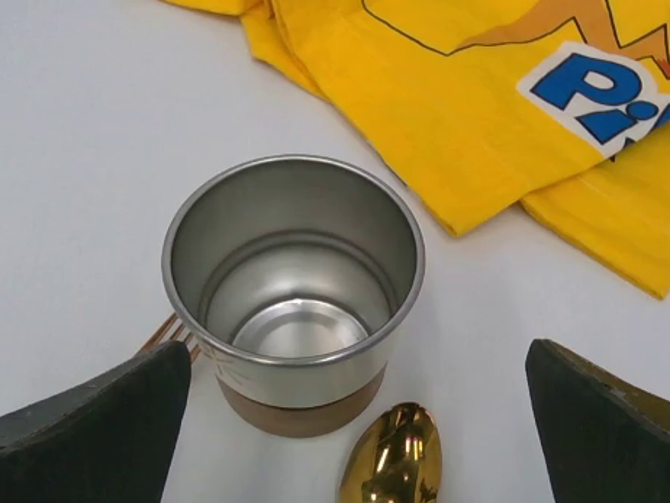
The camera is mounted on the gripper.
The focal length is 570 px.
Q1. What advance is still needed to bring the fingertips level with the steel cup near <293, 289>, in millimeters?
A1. Depth-wise, along the approach, the steel cup near <293, 289> lies in front of the fingers by 71 millimeters.

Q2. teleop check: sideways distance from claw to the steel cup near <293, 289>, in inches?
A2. In the left-right direction, the steel cup near <293, 289> is displaced from the claw by 1.2 inches left.

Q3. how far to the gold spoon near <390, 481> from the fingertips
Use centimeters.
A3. The gap from the gripper tips to the gold spoon near <390, 481> is around 6.1 centimeters.

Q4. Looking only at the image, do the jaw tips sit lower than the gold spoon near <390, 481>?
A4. No.

